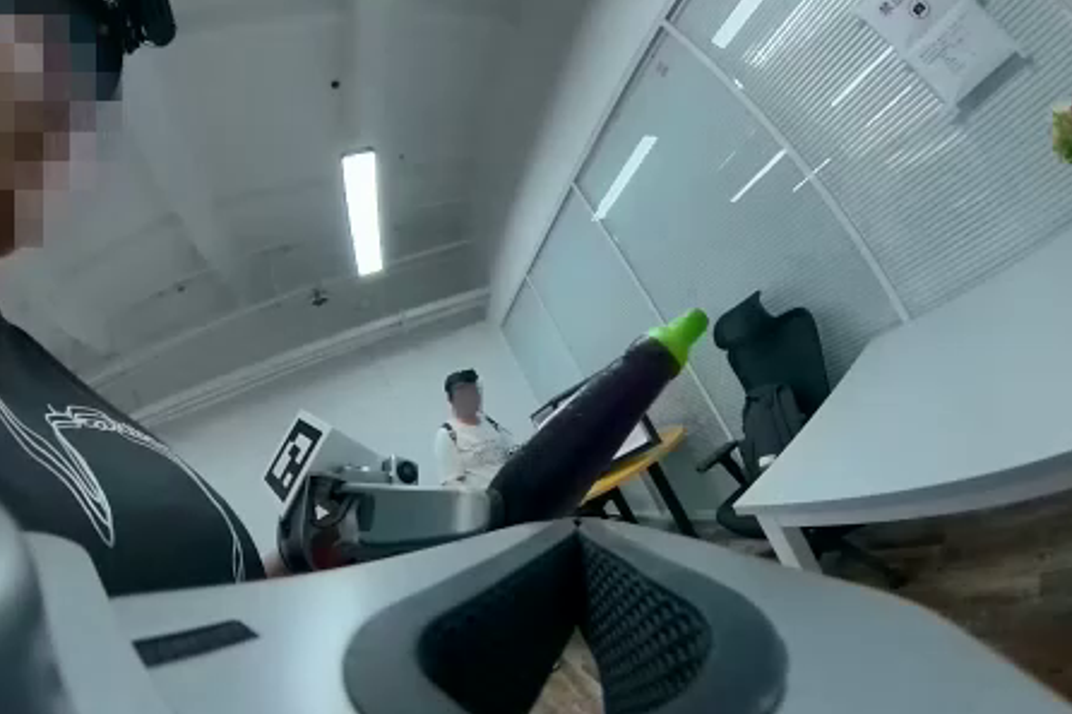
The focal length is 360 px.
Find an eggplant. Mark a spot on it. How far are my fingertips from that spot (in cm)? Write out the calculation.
Where the fingertips would meet: at (567, 520), depth: about 10.7 cm
Eggplant: at (592, 405), depth: about 17.0 cm
Forward = object depth - fingertip depth = 17.0 - 10.7 = 6.3 cm
Right of the fingertips: about 0.8 cm
Down from the fingertips: about -2.7 cm
Straight-line distance = sqrt(forward^2 + right^2 + down^2) = sqrt(6.3^2 + 0.8^2 + (-2.7)^2) = 6.9 cm
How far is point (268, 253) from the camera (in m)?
2.788
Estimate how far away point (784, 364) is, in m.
1.421
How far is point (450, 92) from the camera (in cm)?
253.4
